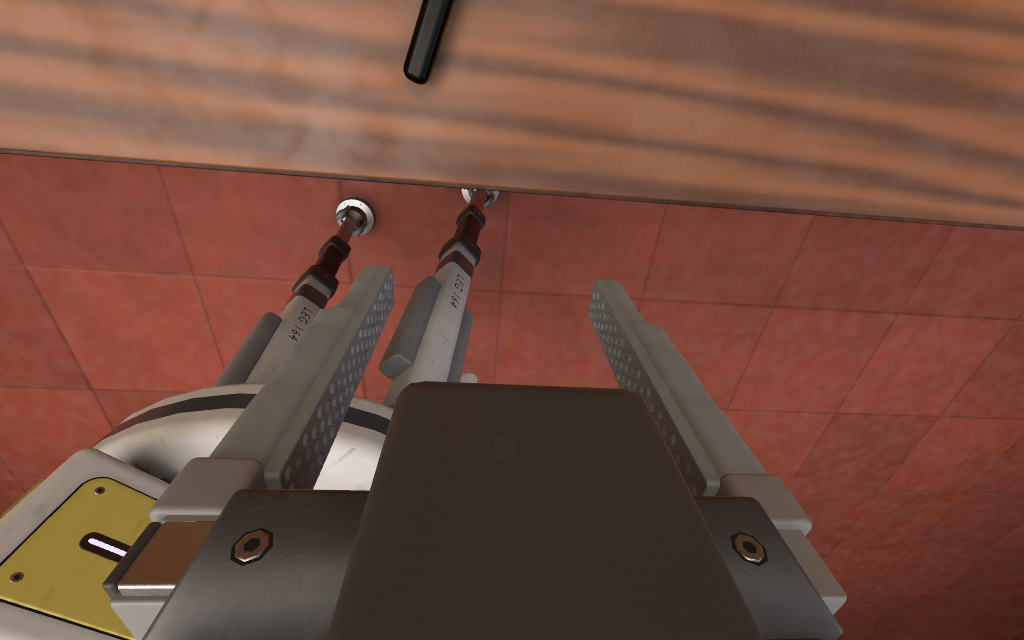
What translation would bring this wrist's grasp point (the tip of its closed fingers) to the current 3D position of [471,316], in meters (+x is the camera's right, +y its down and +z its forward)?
(-0.049, 0.007, 0.398)

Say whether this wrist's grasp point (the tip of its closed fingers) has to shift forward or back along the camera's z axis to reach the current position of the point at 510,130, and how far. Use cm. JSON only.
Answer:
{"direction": "forward", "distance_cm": 7.3}

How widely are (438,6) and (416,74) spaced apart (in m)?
0.03

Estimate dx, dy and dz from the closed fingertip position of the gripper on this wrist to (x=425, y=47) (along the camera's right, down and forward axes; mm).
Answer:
(-37, -126, 39)

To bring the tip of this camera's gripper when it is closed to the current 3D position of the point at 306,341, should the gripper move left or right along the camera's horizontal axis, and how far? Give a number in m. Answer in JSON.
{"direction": "left", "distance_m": 0.048}

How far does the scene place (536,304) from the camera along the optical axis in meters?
1.21

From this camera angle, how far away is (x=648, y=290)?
1203 millimetres

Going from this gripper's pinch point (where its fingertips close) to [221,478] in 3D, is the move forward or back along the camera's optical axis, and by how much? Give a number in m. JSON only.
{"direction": "back", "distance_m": 0.100}

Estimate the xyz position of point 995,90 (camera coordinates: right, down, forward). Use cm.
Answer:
(28.8, -13.7, 24.3)

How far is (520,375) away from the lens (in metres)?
1.34

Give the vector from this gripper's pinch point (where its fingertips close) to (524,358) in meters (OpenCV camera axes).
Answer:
(0.047, 0.135, 1.136)

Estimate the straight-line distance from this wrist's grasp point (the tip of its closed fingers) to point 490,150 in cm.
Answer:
11.9

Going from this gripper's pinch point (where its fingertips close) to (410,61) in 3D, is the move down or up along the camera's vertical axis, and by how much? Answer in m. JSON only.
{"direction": "up", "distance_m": 0.121}

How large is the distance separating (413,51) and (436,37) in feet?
0.04

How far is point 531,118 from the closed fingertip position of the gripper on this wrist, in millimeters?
128

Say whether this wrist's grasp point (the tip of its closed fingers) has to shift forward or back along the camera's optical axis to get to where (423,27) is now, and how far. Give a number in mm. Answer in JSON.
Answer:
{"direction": "forward", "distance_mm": 35}

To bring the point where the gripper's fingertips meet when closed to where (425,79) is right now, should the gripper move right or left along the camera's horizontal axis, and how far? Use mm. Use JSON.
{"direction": "left", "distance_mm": 38}

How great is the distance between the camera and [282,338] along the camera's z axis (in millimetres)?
532

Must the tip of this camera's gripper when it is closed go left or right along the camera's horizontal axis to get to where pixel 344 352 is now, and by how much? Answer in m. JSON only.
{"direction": "left", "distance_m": 0.037}
